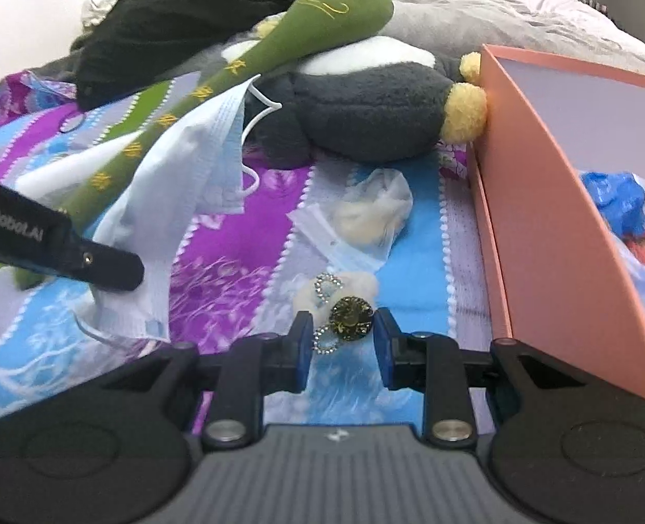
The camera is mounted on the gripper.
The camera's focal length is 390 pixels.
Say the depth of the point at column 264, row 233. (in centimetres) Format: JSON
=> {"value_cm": 28.9}
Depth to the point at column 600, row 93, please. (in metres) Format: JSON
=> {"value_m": 0.266}
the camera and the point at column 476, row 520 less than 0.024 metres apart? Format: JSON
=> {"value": false}
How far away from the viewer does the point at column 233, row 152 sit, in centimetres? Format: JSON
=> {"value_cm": 20.3}
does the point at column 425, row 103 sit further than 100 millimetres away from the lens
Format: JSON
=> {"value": true}
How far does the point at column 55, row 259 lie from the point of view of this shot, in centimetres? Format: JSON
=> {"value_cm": 10.3}
